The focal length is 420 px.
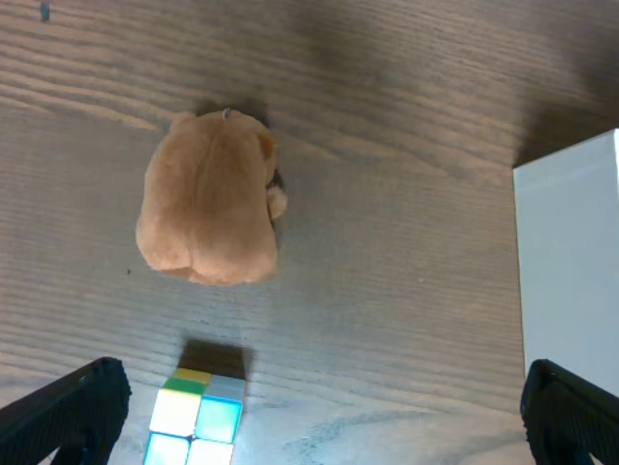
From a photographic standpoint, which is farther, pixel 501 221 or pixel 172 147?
pixel 501 221

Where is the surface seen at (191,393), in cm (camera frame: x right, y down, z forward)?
(-7.2, 9.9, 25.8)

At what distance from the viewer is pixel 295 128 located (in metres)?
0.32

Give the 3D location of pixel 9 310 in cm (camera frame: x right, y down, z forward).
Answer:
(-20.6, 5.4, 29.1)

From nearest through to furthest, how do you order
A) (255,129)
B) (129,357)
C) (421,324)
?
(255,129), (129,357), (421,324)

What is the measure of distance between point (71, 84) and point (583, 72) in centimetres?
41.0

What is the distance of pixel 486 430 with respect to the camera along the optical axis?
0.32 meters

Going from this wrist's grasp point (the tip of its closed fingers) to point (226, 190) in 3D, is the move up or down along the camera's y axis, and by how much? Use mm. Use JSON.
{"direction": "up", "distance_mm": 57}

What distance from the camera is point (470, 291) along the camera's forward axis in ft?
1.07

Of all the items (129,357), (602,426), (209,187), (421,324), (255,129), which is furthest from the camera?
(421,324)

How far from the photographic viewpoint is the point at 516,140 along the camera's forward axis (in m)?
0.34

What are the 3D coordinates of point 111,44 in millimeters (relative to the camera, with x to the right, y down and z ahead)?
(-146, -139, 311)

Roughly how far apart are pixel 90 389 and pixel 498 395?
31.9 centimetres

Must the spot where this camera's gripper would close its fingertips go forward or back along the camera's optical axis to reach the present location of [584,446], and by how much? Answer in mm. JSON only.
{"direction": "back", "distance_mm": 24}

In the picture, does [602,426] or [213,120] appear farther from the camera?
[213,120]

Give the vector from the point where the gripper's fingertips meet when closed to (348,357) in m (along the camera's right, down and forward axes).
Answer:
(0.028, 0.059, 0.217)

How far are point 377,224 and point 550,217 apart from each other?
122 mm

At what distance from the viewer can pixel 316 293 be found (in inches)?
12.32

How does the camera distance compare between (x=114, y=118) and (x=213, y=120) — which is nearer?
(x=213, y=120)

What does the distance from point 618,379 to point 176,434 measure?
259mm

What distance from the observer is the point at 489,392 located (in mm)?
321

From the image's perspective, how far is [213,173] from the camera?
0.23 metres

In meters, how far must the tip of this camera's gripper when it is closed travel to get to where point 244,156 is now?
0.17

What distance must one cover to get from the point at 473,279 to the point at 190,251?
21.8 cm

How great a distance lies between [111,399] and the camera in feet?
0.31

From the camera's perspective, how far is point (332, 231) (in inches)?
12.49

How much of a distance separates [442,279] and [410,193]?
72 millimetres
